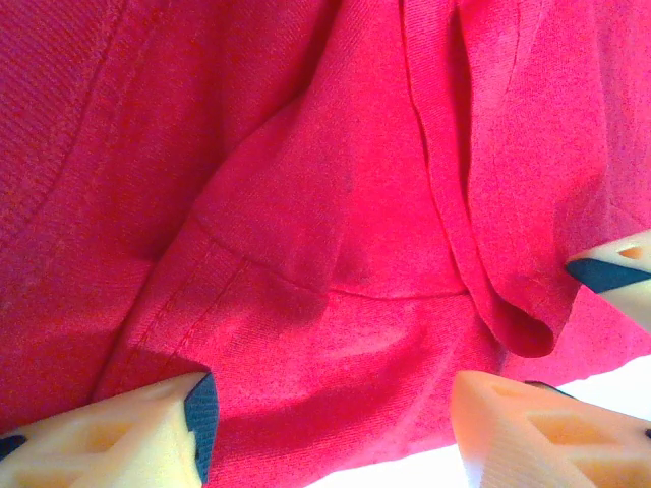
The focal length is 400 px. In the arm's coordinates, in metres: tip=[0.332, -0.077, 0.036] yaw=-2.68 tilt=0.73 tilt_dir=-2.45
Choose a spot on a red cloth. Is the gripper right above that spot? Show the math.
Red cloth: at (327, 203)
Where the gripper would land: (302, 370)
Error right in the picture ~ 0.008 m
Error up in the picture ~ 0.042 m
Picture right, in the arm's axes = (cos(yaw), sin(yaw)) = (cos(-2.68), sin(-2.68)) = (-0.895, -0.445)
Picture up, in the arm's axes = (-sin(yaw), cos(yaw)) = (0.445, -0.895)
Move = error right * picture right + error up * picture up = 0.008 * (-0.895, -0.445) + 0.042 * (0.445, -0.895) = (0.012, -0.041) m
Target = tip + move = (0.332, -0.077) + (0.012, -0.041) = (0.344, -0.118) m
Distance to move = sqrt(0.012**2 + (-0.041)**2) = 0.043 m
Lined up (within 0.02 m)? 0.043 >= 0.02, so no
